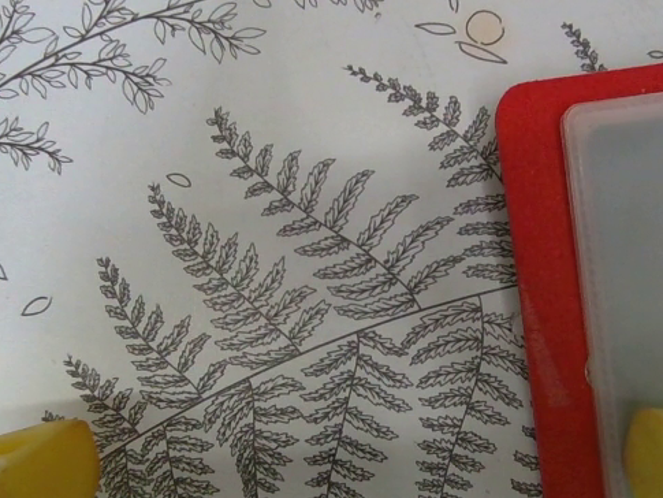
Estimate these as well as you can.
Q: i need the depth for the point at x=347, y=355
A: ~0.104 meters
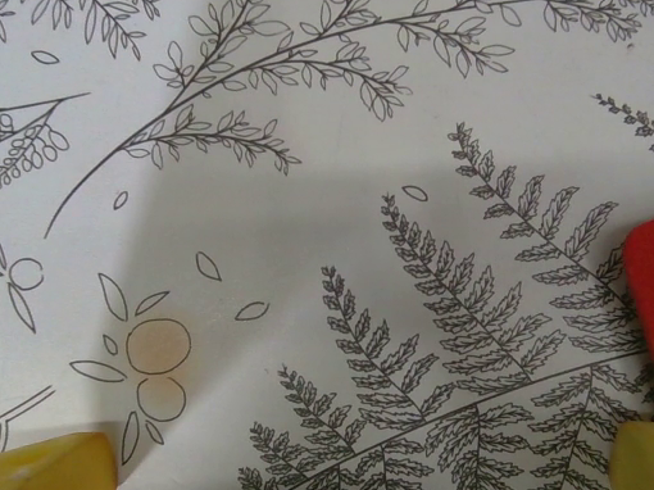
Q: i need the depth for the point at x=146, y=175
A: ~0.102 meters
